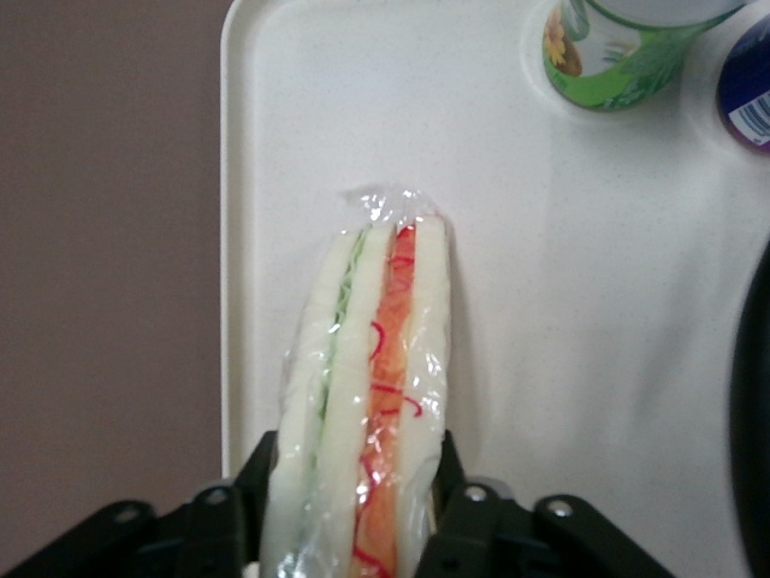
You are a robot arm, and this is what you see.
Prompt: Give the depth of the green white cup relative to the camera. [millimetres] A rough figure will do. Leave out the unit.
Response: 140

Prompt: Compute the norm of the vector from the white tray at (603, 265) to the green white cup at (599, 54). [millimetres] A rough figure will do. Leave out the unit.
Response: 77

